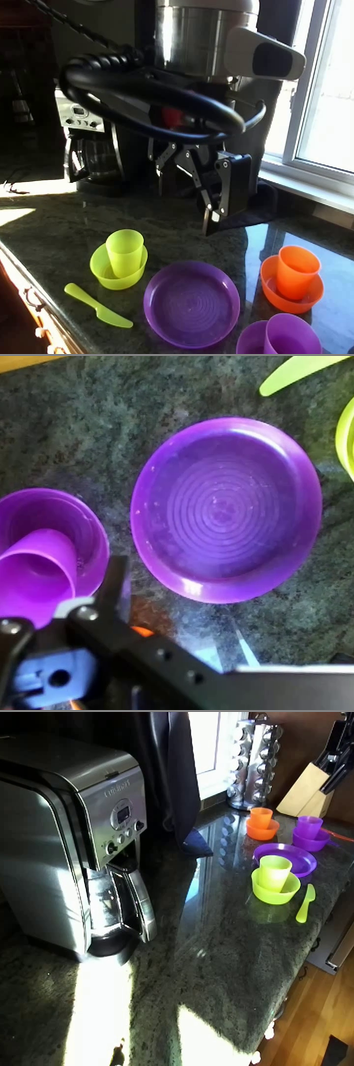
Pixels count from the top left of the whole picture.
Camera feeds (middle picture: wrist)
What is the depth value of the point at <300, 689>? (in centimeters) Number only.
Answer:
9.1
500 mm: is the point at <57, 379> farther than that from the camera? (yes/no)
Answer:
no
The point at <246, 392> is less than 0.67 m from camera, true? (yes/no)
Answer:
yes
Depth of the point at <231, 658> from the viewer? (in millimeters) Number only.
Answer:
496
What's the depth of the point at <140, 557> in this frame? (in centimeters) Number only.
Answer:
42.4
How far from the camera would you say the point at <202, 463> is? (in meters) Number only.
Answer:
0.419
